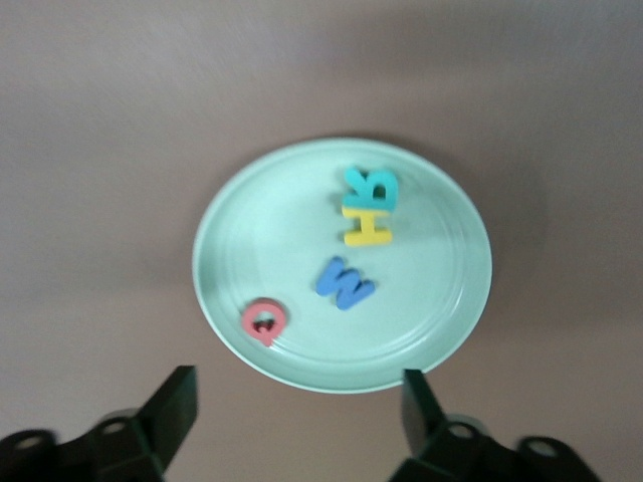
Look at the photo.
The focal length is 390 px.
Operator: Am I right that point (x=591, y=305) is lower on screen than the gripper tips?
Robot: No.
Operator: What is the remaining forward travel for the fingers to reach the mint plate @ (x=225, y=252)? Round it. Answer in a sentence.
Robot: Projected onto the approach axis, the distance from the fingertips to the mint plate @ (x=225, y=252) comes to 11 cm.
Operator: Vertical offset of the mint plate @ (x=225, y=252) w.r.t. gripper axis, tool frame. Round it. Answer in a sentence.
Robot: In the tool frame, the up-or-down offset from the tool line to the mint plate @ (x=225, y=252) is 5 cm up.
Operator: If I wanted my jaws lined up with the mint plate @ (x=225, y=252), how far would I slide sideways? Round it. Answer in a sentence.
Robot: The side-to-side move that centers the gripper on the mint plate @ (x=225, y=252) is 6 cm to the left.
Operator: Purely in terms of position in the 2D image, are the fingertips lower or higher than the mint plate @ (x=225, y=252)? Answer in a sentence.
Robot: The fingertips are lower in the 2D image.
